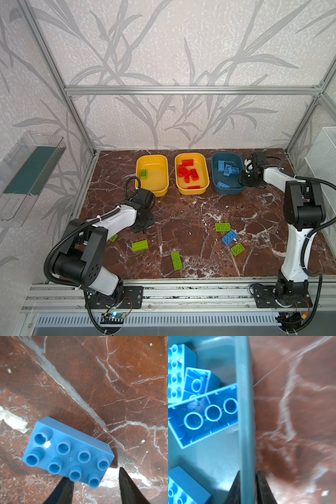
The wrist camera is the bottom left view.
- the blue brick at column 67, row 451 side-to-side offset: left: 2 cm
